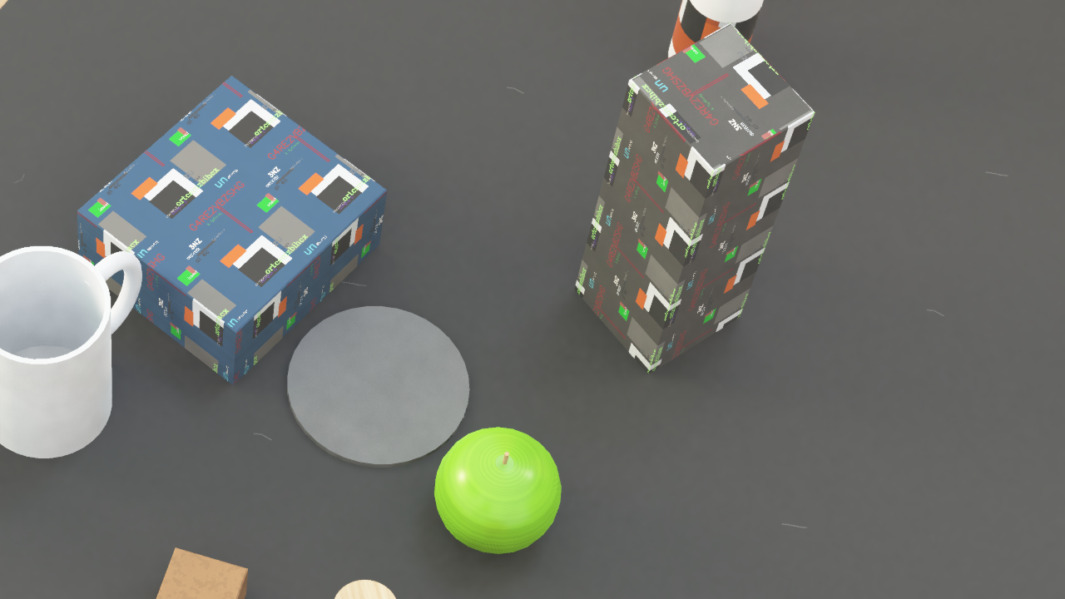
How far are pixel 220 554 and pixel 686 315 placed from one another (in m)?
0.30

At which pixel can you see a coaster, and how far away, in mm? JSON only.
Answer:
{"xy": [378, 387], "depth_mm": 1527}

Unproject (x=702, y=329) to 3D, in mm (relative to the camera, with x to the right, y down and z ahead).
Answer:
(100, 17, 1559)

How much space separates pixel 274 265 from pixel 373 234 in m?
0.09

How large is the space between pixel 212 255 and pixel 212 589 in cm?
19.6

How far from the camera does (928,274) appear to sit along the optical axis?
1.62 m

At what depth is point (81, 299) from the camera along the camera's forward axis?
4.799 ft

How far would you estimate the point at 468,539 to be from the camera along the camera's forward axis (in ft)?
4.76

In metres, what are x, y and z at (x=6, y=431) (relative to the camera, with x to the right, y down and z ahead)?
(-0.290, 0.073, 1.464)

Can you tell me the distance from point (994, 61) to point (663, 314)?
348mm

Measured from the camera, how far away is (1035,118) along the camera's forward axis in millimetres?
1696

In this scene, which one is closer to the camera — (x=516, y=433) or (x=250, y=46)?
(x=516, y=433)

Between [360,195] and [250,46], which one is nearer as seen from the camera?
[360,195]

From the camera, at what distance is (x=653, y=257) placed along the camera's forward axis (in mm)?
1482

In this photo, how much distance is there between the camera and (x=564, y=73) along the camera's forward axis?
166.8 centimetres

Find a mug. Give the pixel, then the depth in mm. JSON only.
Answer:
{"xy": [55, 324], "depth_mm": 1495}

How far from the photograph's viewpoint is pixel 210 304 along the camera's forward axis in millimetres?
1477

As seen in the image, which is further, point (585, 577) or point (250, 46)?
point (250, 46)

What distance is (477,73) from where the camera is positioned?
1.66 meters
